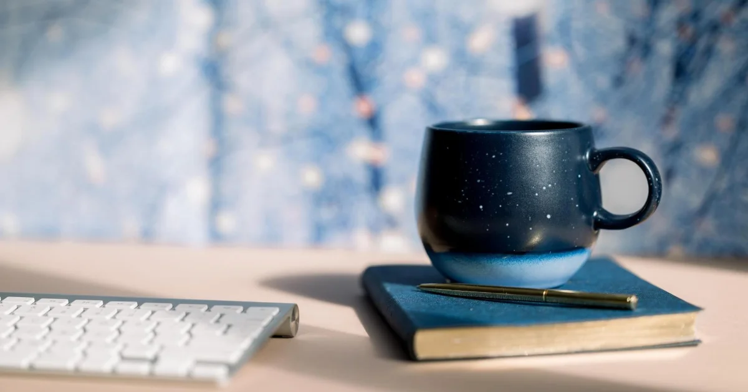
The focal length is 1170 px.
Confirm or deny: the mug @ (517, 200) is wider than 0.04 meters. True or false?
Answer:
True.
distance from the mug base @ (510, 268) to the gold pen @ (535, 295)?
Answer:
Taking depth into account, the mug base @ (510, 268) and the gold pen @ (535, 295) are 0.025 meters apart.
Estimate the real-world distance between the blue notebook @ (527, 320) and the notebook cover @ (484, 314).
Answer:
A string stretched from the blue notebook @ (527, 320) to the notebook cover @ (484, 314) would measure 0.024 meters.
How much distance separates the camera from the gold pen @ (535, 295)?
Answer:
In camera coordinates, the gold pen @ (535, 295) has a depth of 0.590 meters.
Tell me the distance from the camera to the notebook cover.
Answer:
The camera is separated from the notebook cover by 0.574 meters.
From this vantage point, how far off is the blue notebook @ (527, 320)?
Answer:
The picture puts the blue notebook @ (527, 320) at a depth of 0.561 meters.
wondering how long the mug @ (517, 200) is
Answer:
The longest side of the mug @ (517, 200) is approximately 0.128 meters.
